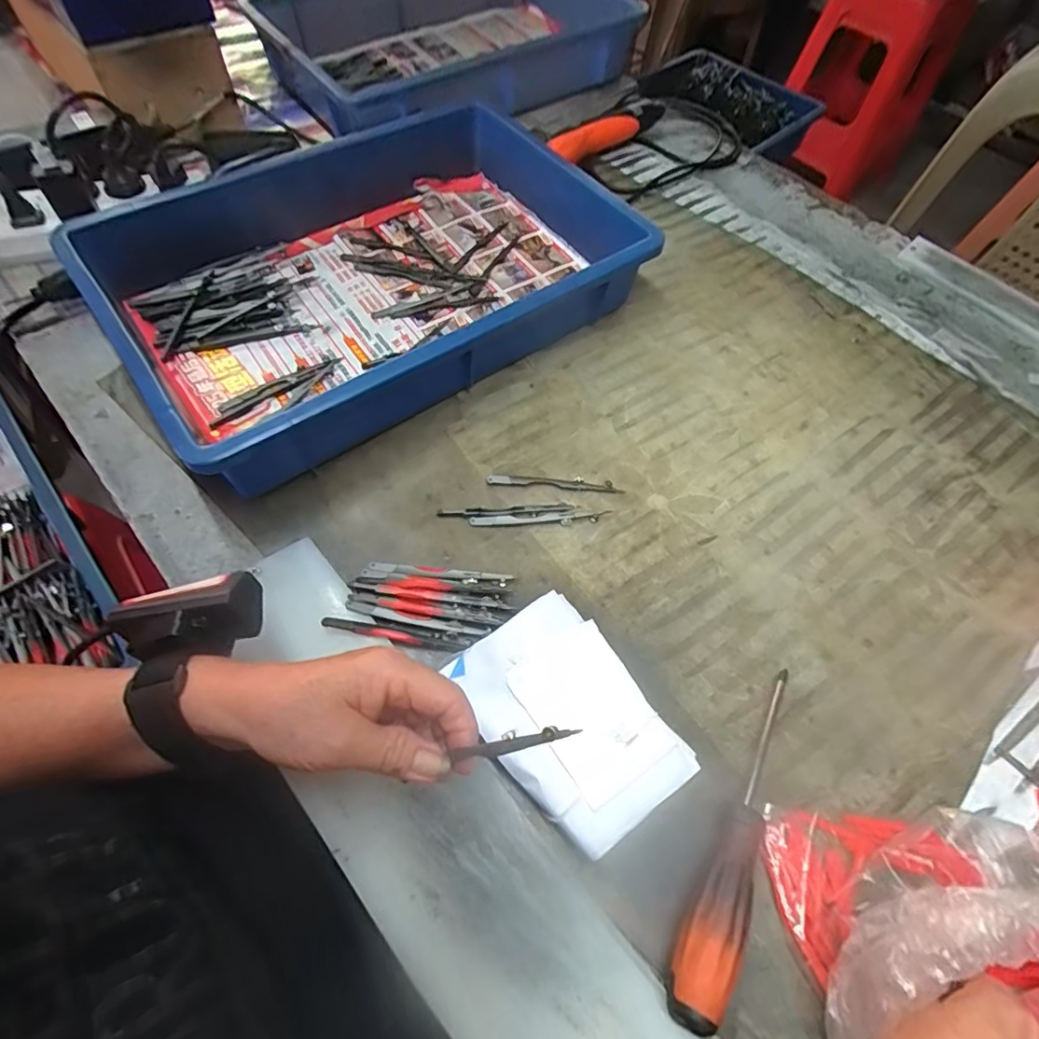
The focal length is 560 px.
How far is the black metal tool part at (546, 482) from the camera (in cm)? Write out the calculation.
Edge pixels: (485, 480), (619, 488)
True size across the line of sight ≈ 10.8 cm
Size in the image = √((619 − 485)² + (488 − 480)²) = 134 px
Distance = focal length × true size ÷ size in the image = 560 × 10.8 ÷ 134 = 45.1 cm
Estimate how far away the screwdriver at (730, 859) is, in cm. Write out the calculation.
Edge pixels: (788, 676), (681, 1024)
True size across the line of sight ≈ 21.0 cm
Size in the image = √((788 − 681)² + (1024 − 676)²) = 364 px
Distance = focal length × true size ÷ size in the image = 560 × 21.0 ÷ 364 = 32.3 cm
